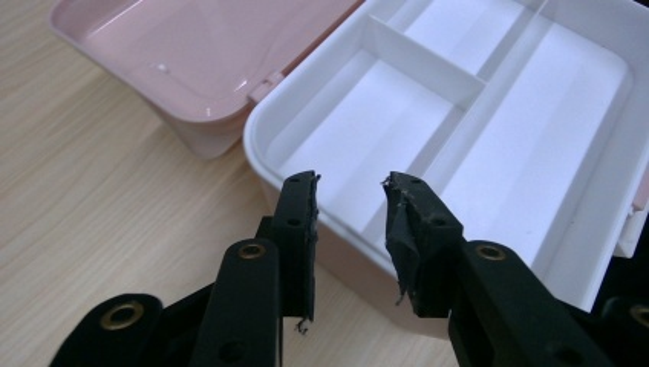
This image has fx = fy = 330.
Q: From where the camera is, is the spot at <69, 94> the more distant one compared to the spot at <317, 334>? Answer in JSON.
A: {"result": true}
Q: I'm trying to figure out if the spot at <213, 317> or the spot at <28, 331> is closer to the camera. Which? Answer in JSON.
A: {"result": "spot at <213, 317>"}
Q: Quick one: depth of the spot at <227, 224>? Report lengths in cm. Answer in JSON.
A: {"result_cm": 26.2}
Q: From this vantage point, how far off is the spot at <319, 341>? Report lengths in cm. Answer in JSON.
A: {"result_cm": 23.6}
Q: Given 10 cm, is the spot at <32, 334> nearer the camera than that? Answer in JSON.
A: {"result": false}
